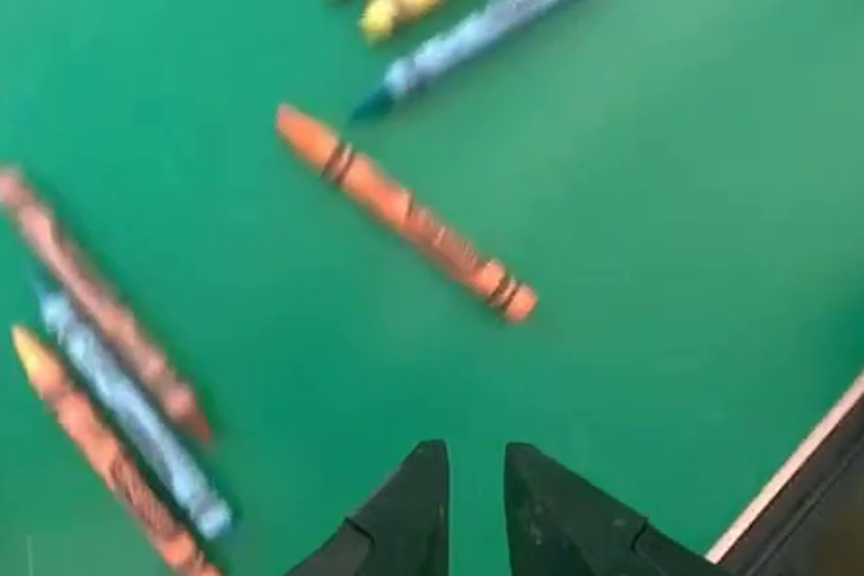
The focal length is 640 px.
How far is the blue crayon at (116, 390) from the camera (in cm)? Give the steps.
True size: about 8.7 cm
Edges: (34, 282), (224, 531)
Apparent size = sqrt((224 - 34)^2 + (531 - 282)^2) = 313 px
Distance from the camera = focal length * true size / apparent size = 640 * 8.7 / 313 = 17.8 cm
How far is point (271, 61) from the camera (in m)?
0.181
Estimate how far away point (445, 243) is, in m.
0.189
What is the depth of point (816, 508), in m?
0.217
